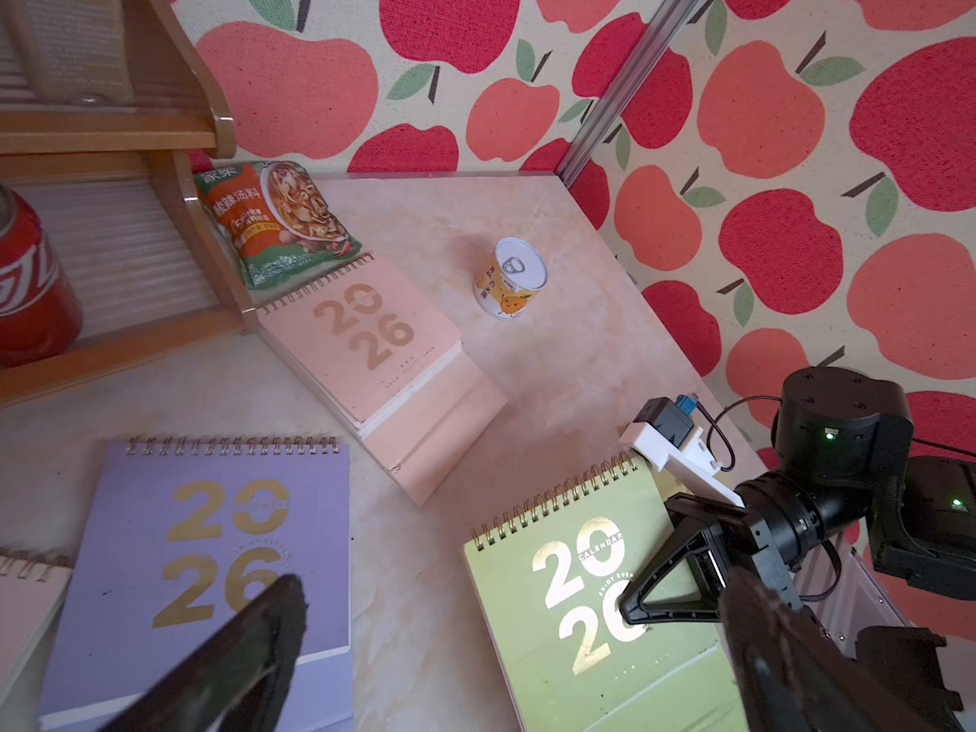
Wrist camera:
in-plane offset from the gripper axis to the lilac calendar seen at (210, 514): Left: 20 cm and down: 12 cm
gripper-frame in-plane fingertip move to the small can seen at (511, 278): Right: 1 cm and down: 5 cm
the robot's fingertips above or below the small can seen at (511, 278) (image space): Below
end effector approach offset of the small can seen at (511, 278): 40 cm
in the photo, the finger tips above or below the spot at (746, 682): Above
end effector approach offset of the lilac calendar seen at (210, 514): 14 cm
